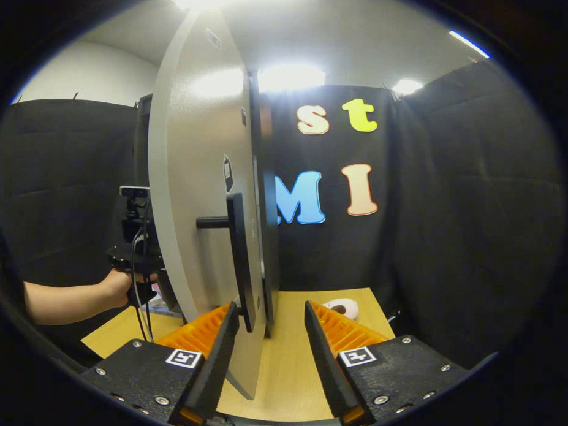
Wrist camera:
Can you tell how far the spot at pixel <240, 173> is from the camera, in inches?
11.6 inches
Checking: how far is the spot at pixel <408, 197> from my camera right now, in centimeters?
90.7 centimeters
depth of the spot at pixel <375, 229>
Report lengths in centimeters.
98.2 centimeters
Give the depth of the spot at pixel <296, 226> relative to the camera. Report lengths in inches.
39.8 inches
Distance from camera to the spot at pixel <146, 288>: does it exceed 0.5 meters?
no
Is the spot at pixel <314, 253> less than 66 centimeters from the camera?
no
